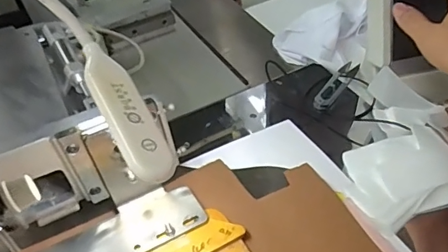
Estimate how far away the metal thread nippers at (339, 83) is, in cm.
54.1
